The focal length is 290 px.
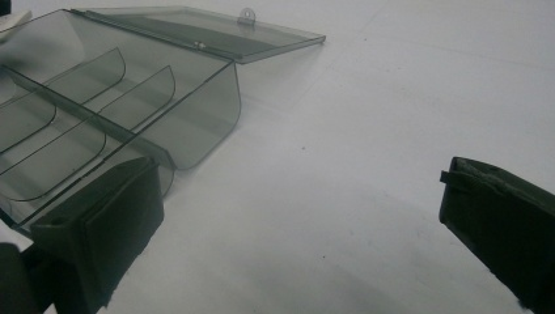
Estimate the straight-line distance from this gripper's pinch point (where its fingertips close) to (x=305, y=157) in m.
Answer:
0.06

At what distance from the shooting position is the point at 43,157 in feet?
0.58

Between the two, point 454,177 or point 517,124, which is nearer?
point 454,177

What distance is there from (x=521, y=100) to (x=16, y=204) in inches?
12.59

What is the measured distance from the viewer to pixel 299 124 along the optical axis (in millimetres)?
186

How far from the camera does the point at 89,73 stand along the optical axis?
0.21m

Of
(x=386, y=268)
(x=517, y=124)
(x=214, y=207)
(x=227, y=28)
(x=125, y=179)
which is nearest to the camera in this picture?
(x=125, y=179)

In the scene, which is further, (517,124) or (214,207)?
(517,124)

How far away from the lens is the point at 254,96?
209 mm

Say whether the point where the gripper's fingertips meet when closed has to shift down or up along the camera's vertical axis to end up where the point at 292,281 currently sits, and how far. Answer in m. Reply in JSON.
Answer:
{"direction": "down", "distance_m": 0.047}

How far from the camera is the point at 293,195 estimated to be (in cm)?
15.0

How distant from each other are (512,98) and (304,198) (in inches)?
6.68

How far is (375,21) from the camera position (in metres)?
0.28

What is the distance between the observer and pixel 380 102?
19.9 cm

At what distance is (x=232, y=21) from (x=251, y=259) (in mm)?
257

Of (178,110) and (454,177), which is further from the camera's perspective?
(178,110)

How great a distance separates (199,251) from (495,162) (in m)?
0.17

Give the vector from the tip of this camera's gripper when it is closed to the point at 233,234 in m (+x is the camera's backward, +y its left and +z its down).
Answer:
(-0.024, 0.030, 0.031)

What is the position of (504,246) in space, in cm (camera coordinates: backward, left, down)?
(-6.7, -5.4, 2.1)

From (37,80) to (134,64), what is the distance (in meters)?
0.09

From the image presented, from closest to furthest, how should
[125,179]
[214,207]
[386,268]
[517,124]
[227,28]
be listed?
[125,179] < [386,268] < [214,207] < [517,124] < [227,28]

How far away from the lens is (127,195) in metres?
0.07

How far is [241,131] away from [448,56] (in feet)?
0.61

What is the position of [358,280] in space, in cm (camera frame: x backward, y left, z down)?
(-12.0, -3.4, 5.3)

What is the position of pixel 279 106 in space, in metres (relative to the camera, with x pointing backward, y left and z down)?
(-0.200, -0.002, -0.035)

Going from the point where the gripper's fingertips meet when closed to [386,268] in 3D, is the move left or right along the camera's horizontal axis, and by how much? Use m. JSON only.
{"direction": "right", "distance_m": 0.039}

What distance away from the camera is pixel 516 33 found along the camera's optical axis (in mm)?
259
